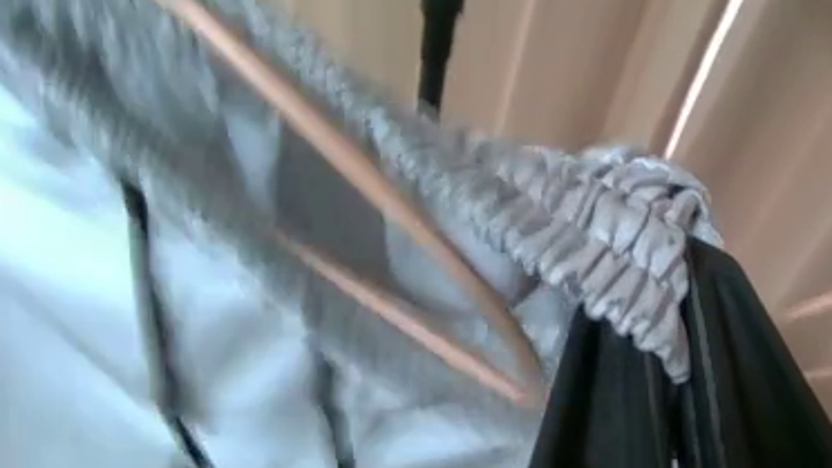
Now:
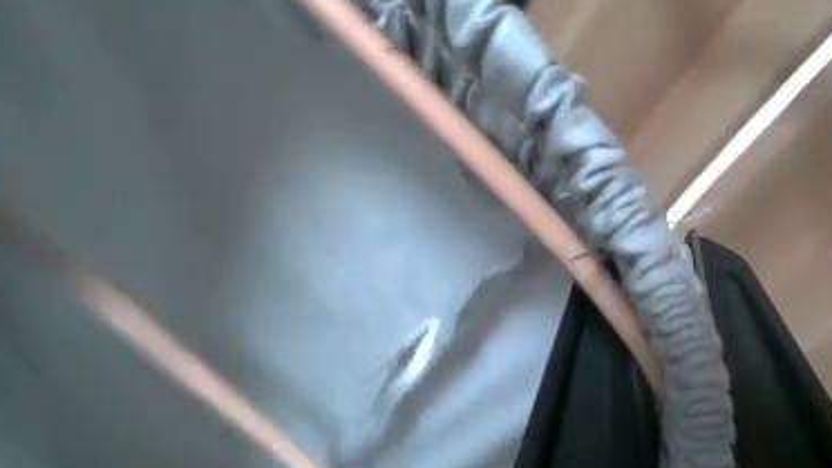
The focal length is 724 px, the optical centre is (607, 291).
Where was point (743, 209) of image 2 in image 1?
[762, 62]
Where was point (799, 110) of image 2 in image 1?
out of view
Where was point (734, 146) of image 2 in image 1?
out of view
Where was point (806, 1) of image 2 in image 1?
out of view
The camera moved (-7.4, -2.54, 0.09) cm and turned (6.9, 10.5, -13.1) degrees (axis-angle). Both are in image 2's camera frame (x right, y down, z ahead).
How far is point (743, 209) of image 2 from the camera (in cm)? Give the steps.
Match in image 1: (762, 62)
Lens distortion: small
Corrected for the turn = (762, 62) rotated by (-6.9, -10.5, 13.1) degrees = (661, 183)
Shift in x = 661 - 743 = -82 px
Pixels from centre = 661 - 607 = 54 px
Depth = (focal length * move right - pixels from centre * move ahead) / shift = (724 * (-7.4) - 54 * 0.09) / (-82) = (-5357.6 - 4.86) / (-82) = -5362.46 / (-82) = 65.4 cm
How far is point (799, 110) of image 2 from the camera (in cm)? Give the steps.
Match in image 1: out of view, so can't triangulate
Estimated depth ≈ 59.5 cm
